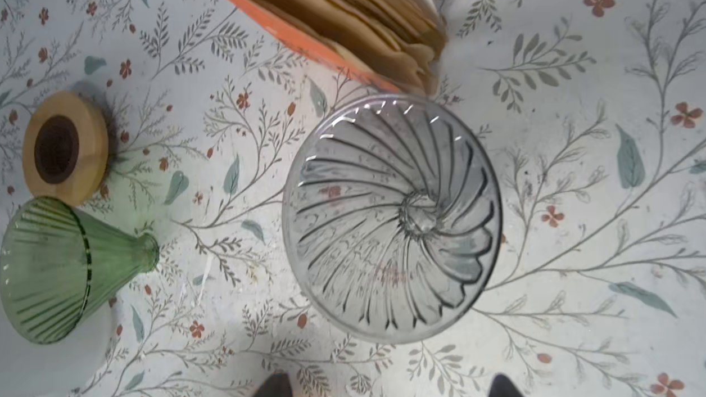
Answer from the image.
Suppose the green dripper gets bumped leftward in the photo. Does that move it toward the centre? Answer in JSON.
=> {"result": "no"}
For the green dripper to come late in a sideways sweep across the picture, which side should the sweep start on, right or left? Answer in JSON.
=> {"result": "right"}
